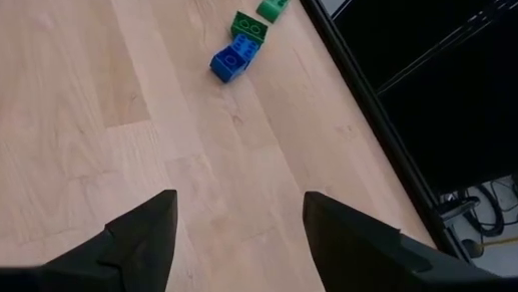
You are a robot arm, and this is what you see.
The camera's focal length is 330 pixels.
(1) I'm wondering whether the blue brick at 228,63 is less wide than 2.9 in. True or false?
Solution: true
